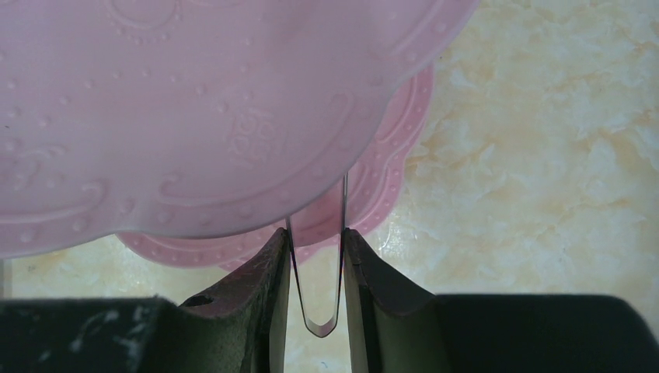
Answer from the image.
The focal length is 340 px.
Prompt: What's the camera's distance to pixel (439, 124)?
Response: Approx. 27.7 cm.

Prompt: If I'm looking through this camera, how far away is pixel (603, 196)?
Response: Approx. 28.2 cm.

Prompt: Tell me how far it is between pixel (472, 79) and pixel (439, 124).
Response: Approx. 4.6 cm.

Prompt: What's the 3D distance pixel (615, 226) to pixel (496, 29)?
Response: Approx. 19.5 cm.

